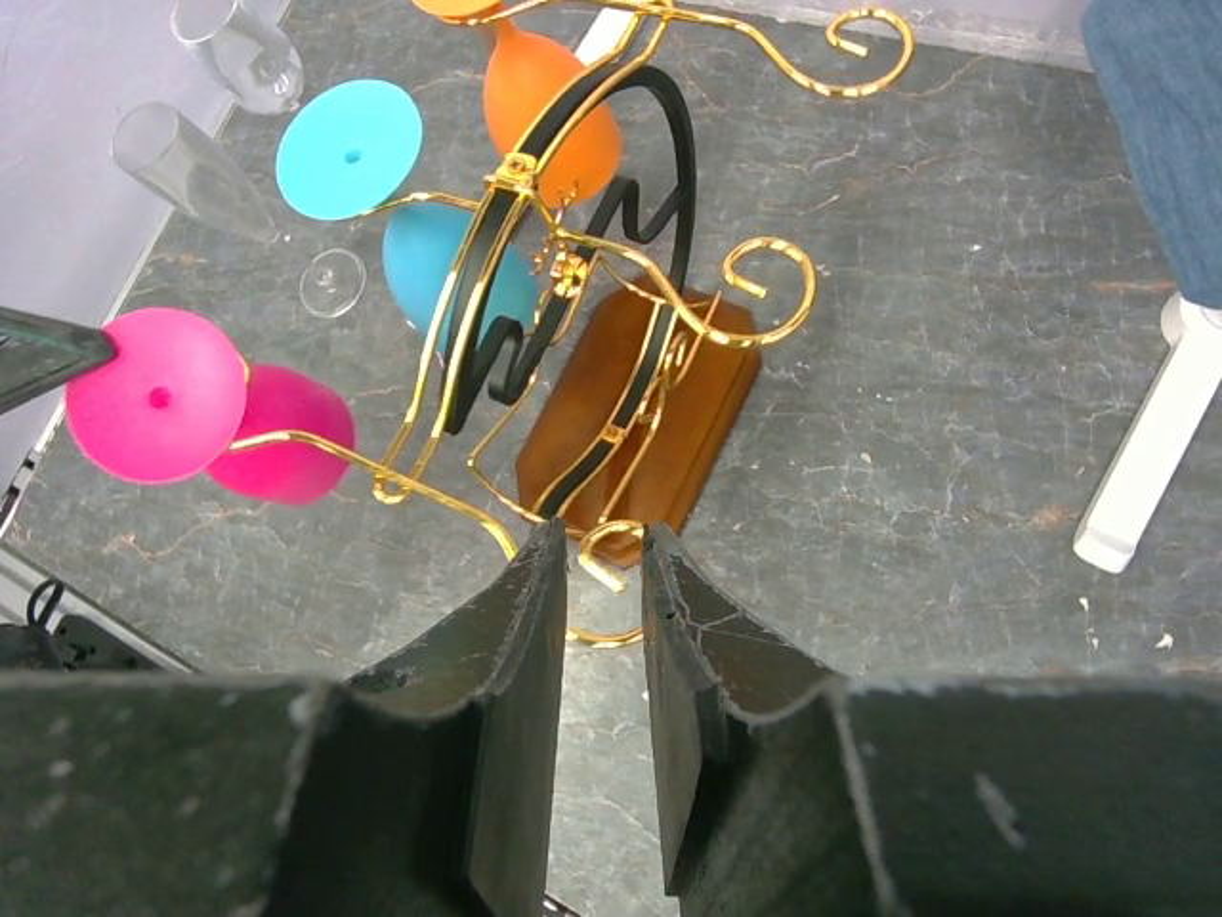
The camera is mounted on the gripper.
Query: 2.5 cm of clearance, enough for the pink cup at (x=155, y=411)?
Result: no
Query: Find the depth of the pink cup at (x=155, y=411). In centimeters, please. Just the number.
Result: 31.5
